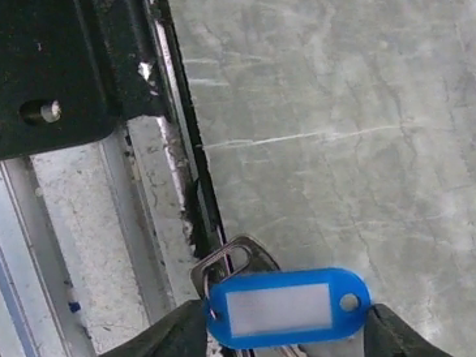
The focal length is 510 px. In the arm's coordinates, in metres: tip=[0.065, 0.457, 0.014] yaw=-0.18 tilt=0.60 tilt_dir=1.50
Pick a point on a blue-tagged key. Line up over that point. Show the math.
Blue-tagged key: at (265, 310)
Going straight down, the gripper lands at: (295, 306)
Error right in the picture: about -0.008 m
Error up in the picture: about 0.000 m
Picture right, in the arm's axes = (cos(yaw), sin(yaw)) = (cos(-0.18), sin(-0.18)) = (0.984, -0.179)
Picture up, in the arm's axes = (-sin(yaw), cos(yaw)) = (0.179, 0.984)
Move = error right * picture right + error up * picture up = -0.008 * (0.984, -0.179) + 0.000 * (0.179, 0.984) = (-0.008, 0.001) m
New position = tip + move = (0.065, 0.457) + (-0.008, 0.001) = (0.057, 0.458) m
Length of the move = sqrt((-0.008)^2 + 0.001^2) = 0.008 m
Lined up to begin with (within 0.02 m)? 0.008 < 0.02, so yes
